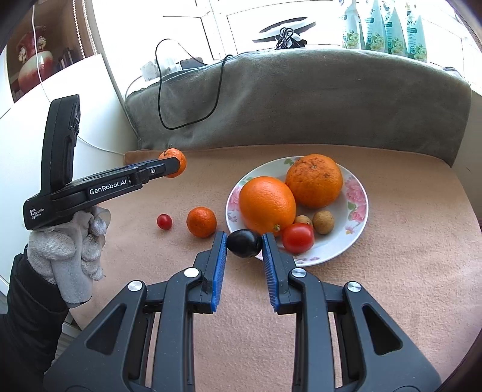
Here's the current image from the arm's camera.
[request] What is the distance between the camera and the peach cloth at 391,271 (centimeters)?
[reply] 13.7 centimeters.
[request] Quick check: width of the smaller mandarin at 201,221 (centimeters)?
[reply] 4.2 centimeters.
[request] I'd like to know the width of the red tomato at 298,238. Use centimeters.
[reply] 3.3 centimeters.
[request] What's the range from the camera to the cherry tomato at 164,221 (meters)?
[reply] 0.267 meters.
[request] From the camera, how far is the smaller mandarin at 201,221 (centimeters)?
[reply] 23.1 centimeters.
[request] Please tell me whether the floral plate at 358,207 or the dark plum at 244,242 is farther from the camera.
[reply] The floral plate.
